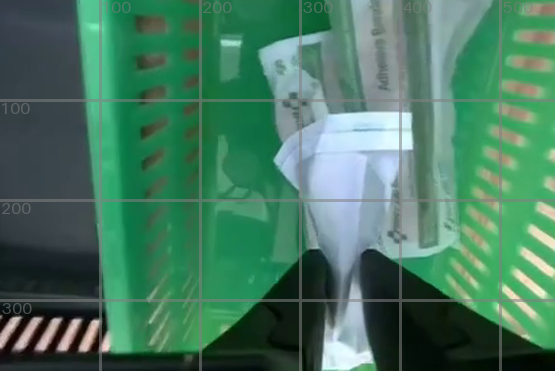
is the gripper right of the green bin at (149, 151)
yes
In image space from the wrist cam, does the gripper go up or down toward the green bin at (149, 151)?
up
